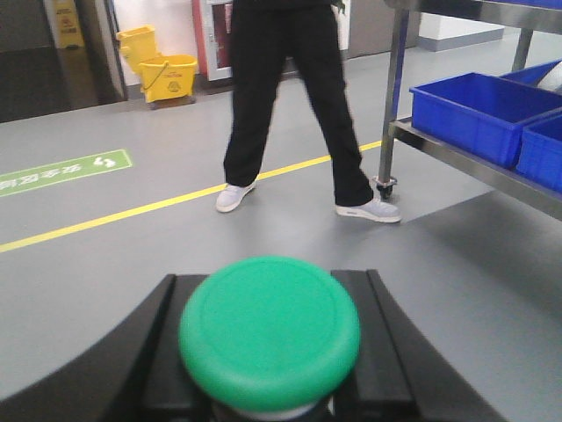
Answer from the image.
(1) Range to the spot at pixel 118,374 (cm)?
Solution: 7.7
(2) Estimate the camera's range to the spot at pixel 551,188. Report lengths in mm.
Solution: 1255
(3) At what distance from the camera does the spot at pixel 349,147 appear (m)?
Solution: 1.665
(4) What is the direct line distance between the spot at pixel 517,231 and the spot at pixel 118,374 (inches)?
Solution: 75.6
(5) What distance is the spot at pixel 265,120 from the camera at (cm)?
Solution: 170.2
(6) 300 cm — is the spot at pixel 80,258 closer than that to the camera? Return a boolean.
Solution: true
